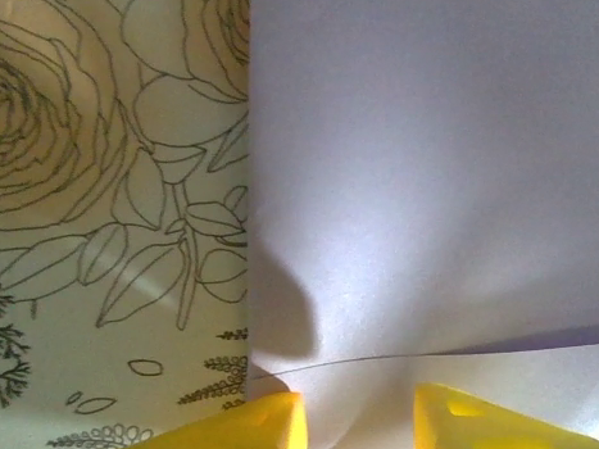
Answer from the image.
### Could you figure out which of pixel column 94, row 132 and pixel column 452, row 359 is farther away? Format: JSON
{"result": "pixel column 452, row 359"}

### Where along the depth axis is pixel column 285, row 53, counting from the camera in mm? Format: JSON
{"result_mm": 79}

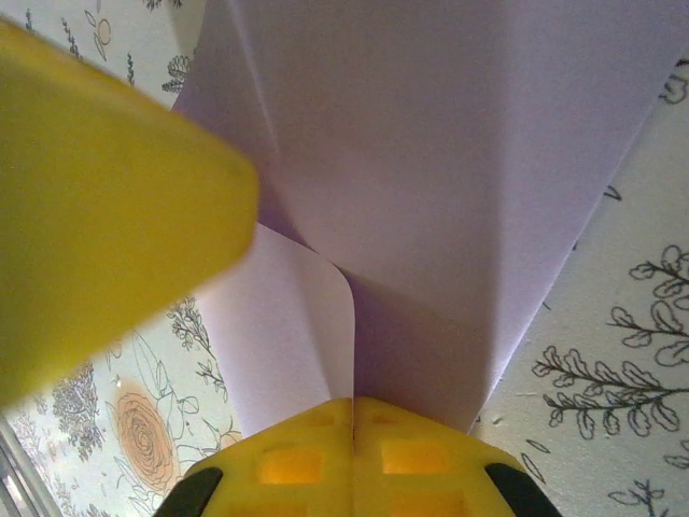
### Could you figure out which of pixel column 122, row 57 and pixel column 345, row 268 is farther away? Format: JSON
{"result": "pixel column 122, row 57"}

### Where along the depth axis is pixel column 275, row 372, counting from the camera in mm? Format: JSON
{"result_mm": 108}

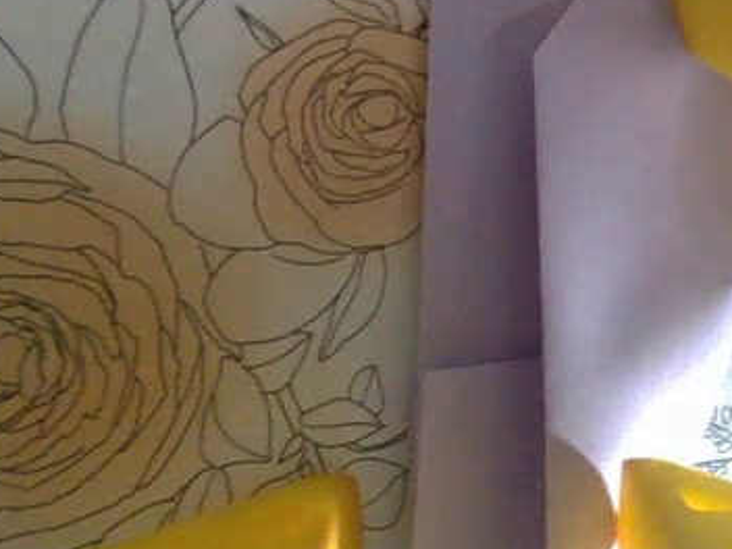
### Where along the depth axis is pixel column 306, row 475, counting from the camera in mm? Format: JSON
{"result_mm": 96}

